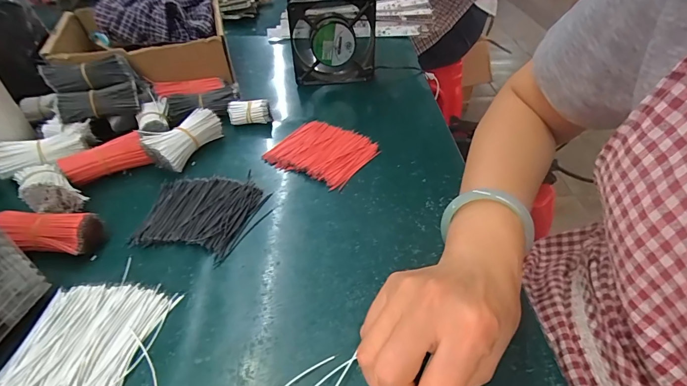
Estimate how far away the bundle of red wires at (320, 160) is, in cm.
43.2
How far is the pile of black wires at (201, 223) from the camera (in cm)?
36.3
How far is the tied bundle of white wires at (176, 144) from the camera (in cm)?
43.2
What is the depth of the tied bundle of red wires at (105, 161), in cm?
40.4
